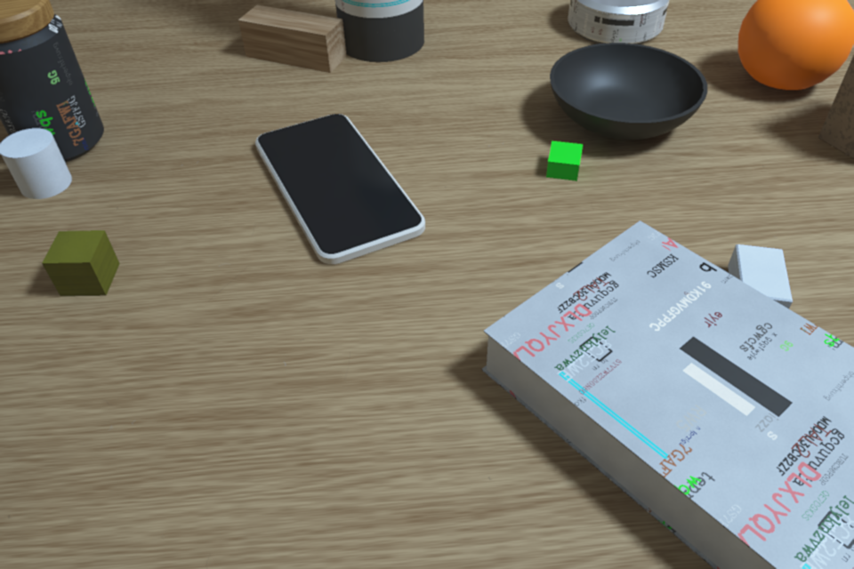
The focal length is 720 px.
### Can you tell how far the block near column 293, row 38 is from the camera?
23.7 inches.

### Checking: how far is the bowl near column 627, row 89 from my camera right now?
22.6 inches.

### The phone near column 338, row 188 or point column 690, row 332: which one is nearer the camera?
Point column 690, row 332.

